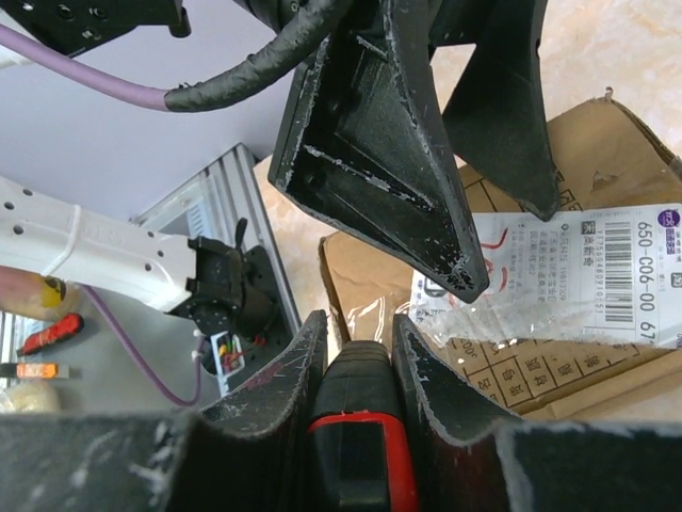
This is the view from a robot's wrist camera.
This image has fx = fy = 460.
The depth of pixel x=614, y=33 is 50.3 cm.
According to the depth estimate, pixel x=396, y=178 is 15.2 cm from the camera.
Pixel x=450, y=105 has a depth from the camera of 23.3 cm.
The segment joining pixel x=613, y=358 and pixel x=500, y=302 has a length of 5.5 cm.
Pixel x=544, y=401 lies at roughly 19.5 cm from the camera.
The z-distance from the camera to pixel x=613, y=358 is 18.8 cm.
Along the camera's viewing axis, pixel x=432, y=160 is 14.0 cm out.
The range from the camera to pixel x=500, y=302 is 22.0 cm.
